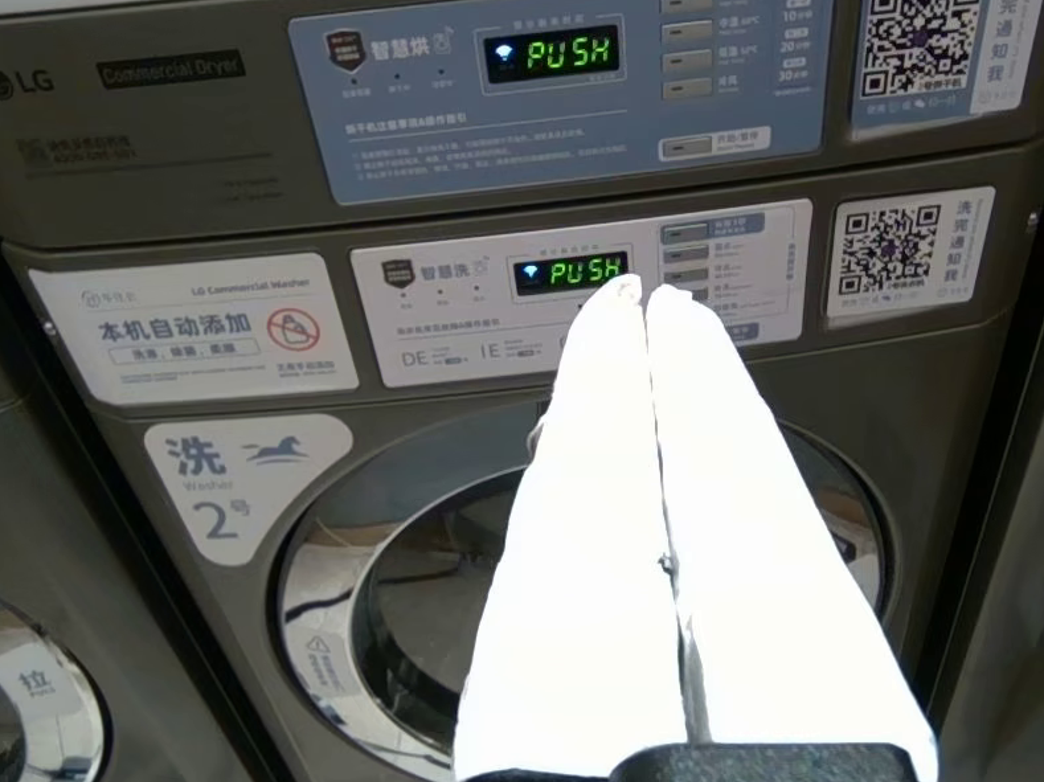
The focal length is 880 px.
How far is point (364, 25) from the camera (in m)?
0.435
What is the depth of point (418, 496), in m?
0.663
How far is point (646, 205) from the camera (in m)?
0.515
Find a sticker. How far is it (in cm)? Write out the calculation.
Pixel: (196, 330)
Opposite edges: (62, 339), (341, 322)
Size in the image = sqrt((341 - 62)^2 + (339 - 322)^2) = 280 px
True size: about 18.0 cm
Distance = focal length * true size / size in the image = 880 * 18.0 / 280 = 56.6 cm
